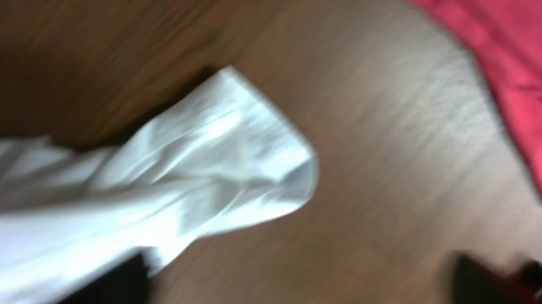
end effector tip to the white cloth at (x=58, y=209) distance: 14.3 centimetres
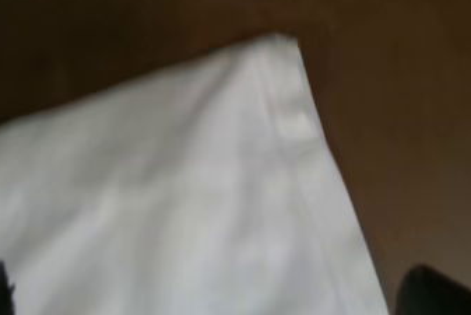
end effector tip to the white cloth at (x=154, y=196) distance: 13.8 centimetres
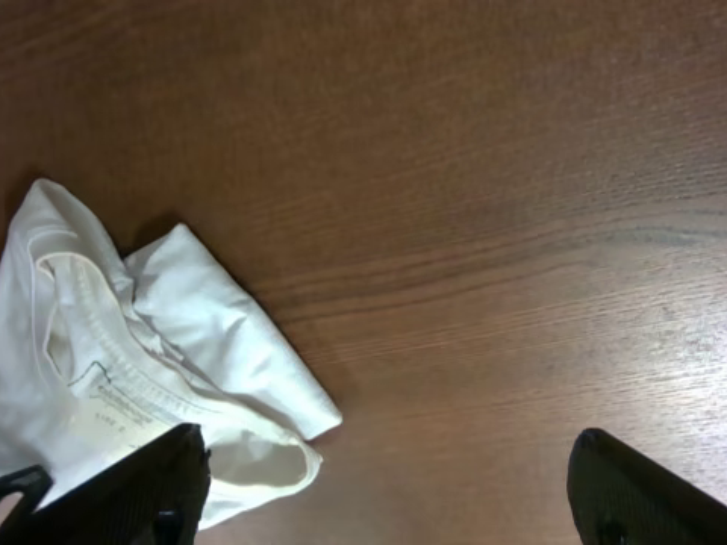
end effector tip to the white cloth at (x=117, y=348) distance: 22.9 centimetres
